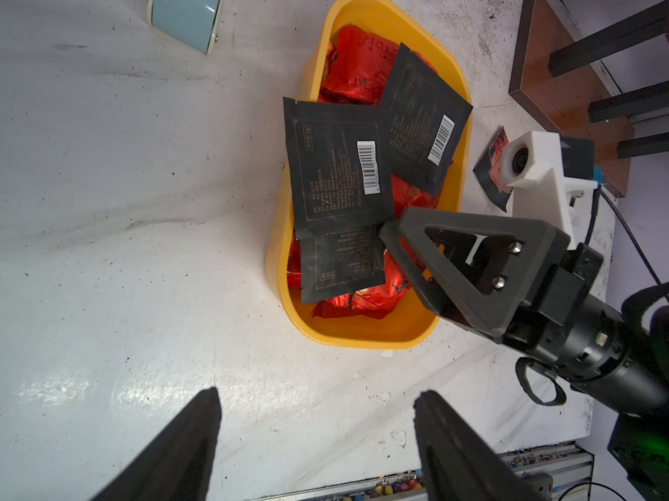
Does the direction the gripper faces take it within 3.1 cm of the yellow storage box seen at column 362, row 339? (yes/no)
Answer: no
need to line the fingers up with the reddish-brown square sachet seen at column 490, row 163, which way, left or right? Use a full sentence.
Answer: In the photo, the reddish-brown square sachet seen at column 490, row 163 is found to the right of the gripper.
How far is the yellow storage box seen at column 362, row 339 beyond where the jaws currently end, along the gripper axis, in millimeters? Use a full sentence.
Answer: Along where the gripper points, the separation between its tips and the yellow storage box seen at column 362, row 339 is 97 mm.
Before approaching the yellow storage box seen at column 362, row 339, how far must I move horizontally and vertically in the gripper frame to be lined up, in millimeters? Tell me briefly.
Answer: Move 30 mm to the right and 65 mm down.
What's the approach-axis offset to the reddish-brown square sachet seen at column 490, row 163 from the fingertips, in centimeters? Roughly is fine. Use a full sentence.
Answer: Measured along the approach axis, the fingertips are short of the reddish-brown square sachet seen at column 490, row 163 by 33 cm.
